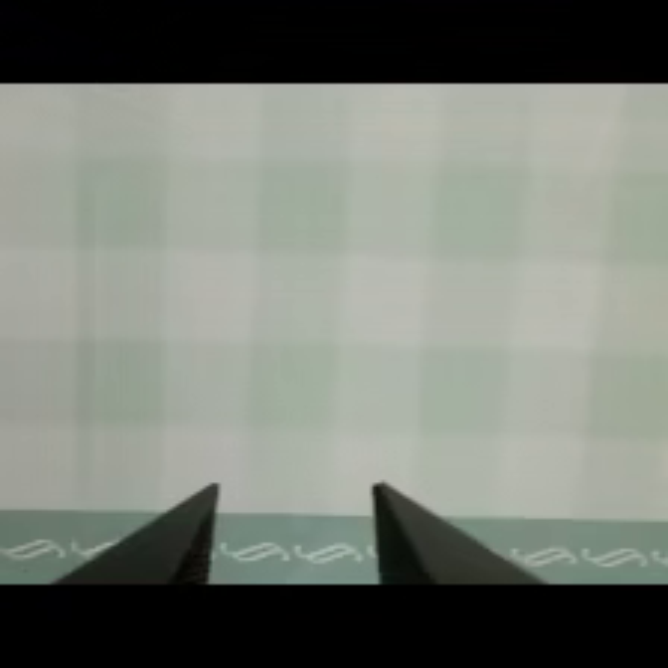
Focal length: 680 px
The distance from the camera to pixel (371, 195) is 12.3 inches.
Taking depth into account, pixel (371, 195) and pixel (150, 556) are 8.6 inches apart.
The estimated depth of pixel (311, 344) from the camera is 12.7 inches.
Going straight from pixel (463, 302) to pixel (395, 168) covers 2.8 inches.
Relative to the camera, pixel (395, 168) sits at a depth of 12.2 inches.
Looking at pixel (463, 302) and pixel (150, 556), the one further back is pixel (463, 302).
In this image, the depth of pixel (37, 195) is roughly 12.1 inches.
